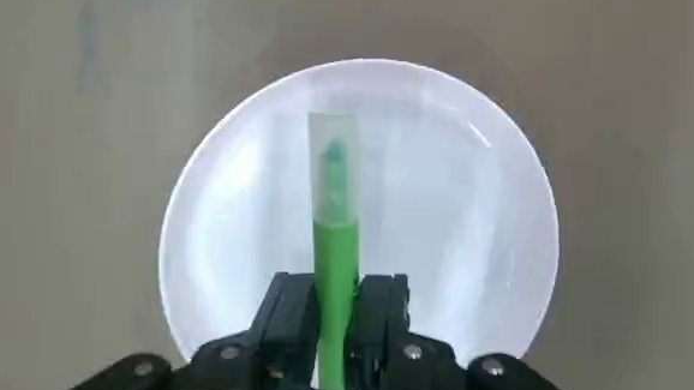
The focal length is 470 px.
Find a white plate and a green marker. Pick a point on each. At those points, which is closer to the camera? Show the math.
White plate: pixel (460, 216), depth ≈ 22.8 cm
Green marker: pixel (329, 250), depth ≈ 13.0 cm
Comparison: 13.0 < 22.8
Closer: green marker
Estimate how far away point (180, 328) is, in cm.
20.5
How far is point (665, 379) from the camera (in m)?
0.27
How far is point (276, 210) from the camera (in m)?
0.21
